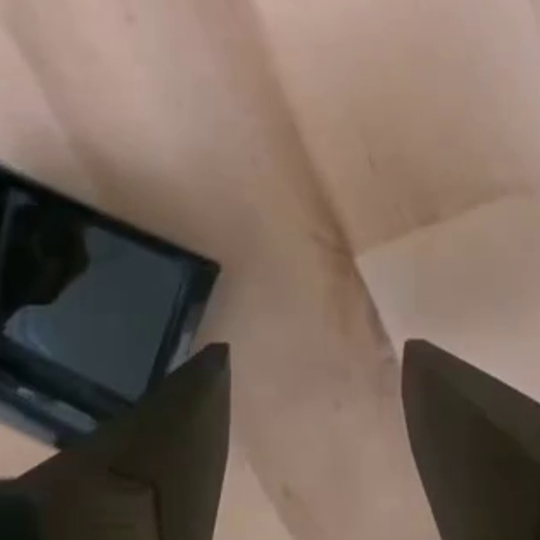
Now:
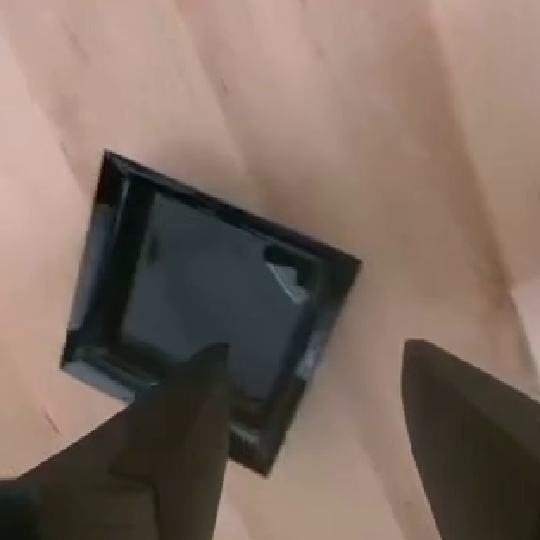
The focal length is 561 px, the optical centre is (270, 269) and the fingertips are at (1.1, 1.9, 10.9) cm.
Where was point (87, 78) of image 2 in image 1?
out of view
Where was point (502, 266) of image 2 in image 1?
[346, 235]
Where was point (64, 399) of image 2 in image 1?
out of view
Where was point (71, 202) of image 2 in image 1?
out of view
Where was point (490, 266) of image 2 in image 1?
[334, 236]
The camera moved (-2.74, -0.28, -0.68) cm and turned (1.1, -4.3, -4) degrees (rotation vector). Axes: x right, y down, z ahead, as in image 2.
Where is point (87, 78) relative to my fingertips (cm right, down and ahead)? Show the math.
Same point in image 1: out of view, so can't triangulate
Depth ≈ 14.3 cm
Right of the camera = (x − centre x) × depth / focal length = (87 − 270) × 14.3 / 561 = -4.7 cm
Down from the camera = (y − centre y) × depth / focal length = (78 − 269) × 14.3 / 561 = -4.9 cm
Offset = (right, down, depth) − fingertips = (-4.7, -4.9, 14.3) − (1.1, 1.9, 10.9) = (-5.8, -6.8, 3.4) cm
Between the fingers? no
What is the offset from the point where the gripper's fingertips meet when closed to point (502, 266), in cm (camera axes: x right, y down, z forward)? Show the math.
Same point in image 1: (346, 235)
Lens distortion: small
With the camera's turn undone = (346, 235) rotated by (-1.1, 4.3, 4) degrees = (391, 252)
Shift in x = 391 − 502 = -111 px
Pixels from centre = 391 − 270 = 121 px
Depth = (focal length × move right − pixels from centre × move ahead) / shift = (561 × (-2.74) − 121 × (-0.68)) / (-111) = (-1537.14 − (-82.28)) / (-111) = -1454.86 / (-111) = 13.1 cm
Right of the camera = (x − centre x) × depth / focal length = (502 − 270) × 13.1 / 561 = 5.4 cm
Down from the camera = (y − centre y) × depth / focal length = (266 − 269) × 13.1 / 561 = -0.1 cm
Offset = (right, down, depth) − fingertips = (5.4, -0.1, 13.1) − (1.1, 1.9, 10.9) = (4.3, -2.0, 2.2) cm
Between the fingers? no
